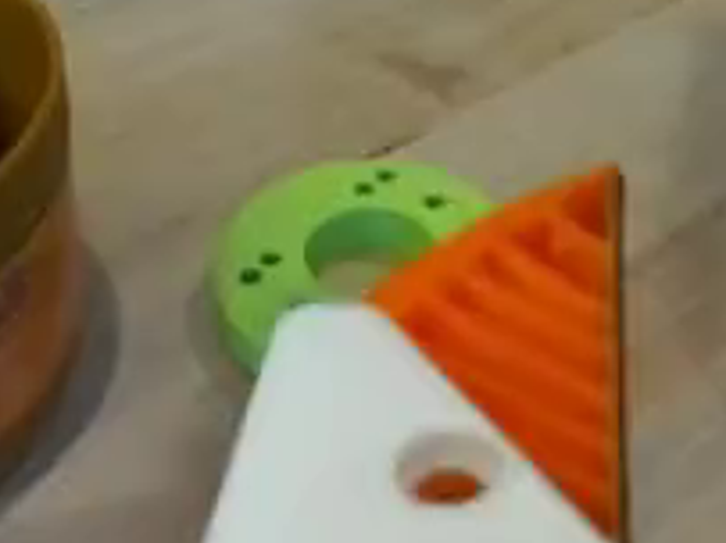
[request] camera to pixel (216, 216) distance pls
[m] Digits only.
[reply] 0.425
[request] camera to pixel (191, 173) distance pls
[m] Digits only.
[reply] 0.441
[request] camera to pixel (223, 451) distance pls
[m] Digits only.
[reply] 0.358
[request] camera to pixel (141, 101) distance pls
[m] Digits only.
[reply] 0.468
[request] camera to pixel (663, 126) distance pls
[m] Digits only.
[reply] 0.455
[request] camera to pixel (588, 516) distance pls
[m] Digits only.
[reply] 0.114
